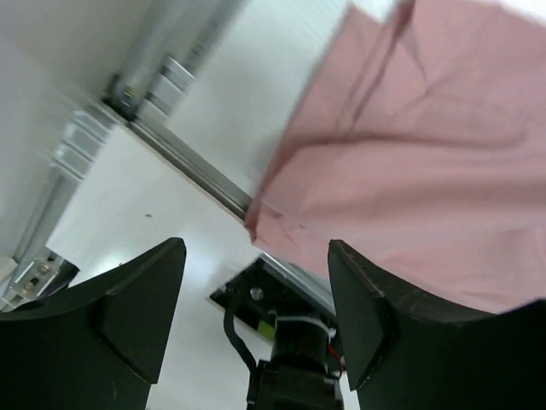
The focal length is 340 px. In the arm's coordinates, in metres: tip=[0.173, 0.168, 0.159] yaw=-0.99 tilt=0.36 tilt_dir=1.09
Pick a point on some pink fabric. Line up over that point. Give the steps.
Pink fabric: pixel (410, 158)
Spot straight below the gripper: (295, 129)
Gap right in the image ≈ 0.096 m
Gap up in the image ≈ -0.018 m
Image right, in the arm's axes = (cos(yaw), sin(yaw)) = (cos(-0.99), sin(-0.99)) = (0.549, -0.836)
Image up, in the arm's axes = (-sin(yaw), cos(yaw)) = (0.836, 0.549)
Move = gap right × image right + gap up × image up = 0.096 × (0.549, -0.836) + (-0.018) × (0.836, 0.549) = (0.038, -0.090) m
New position = tip + move = (0.173, 0.168) + (0.038, -0.090) = (0.211, 0.078) m
Length of the move = √(0.038² + (-0.090)²) = 0.098 m
Lined up before moving (within 0.02 m)? 0.098 ≥ 0.02, so no
